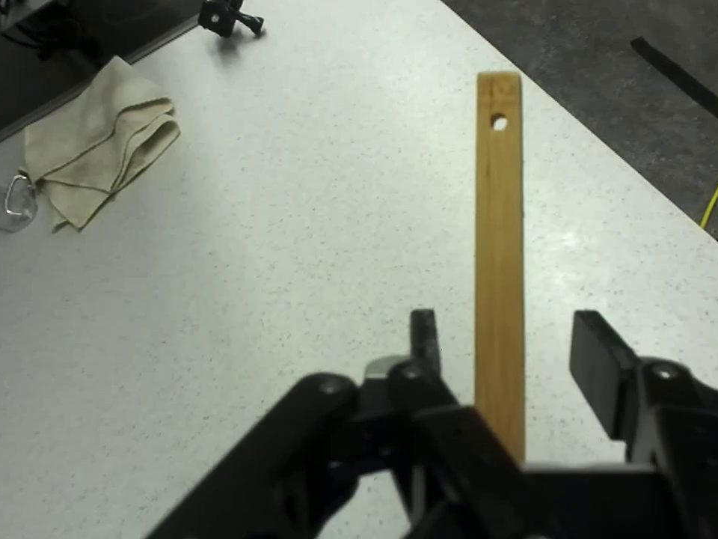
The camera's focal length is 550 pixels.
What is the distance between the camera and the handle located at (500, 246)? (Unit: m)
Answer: Approx. 0.148 m
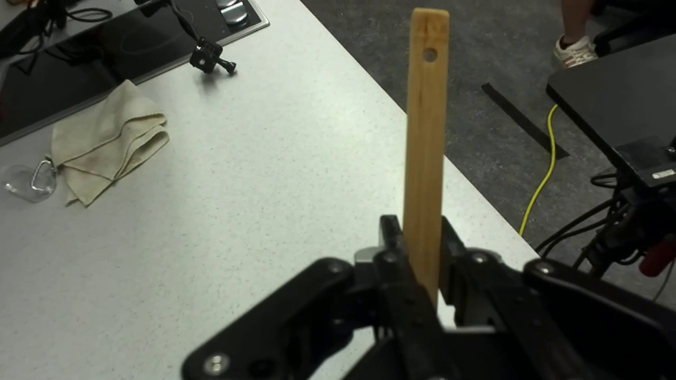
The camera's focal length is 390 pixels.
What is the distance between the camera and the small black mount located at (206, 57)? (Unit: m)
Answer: Approx. 0.550 m
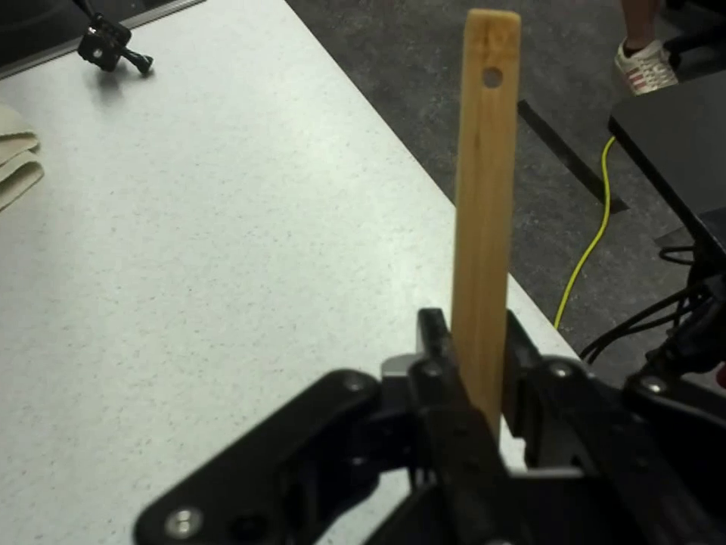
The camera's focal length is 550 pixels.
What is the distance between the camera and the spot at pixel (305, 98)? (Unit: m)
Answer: Approx. 0.477 m
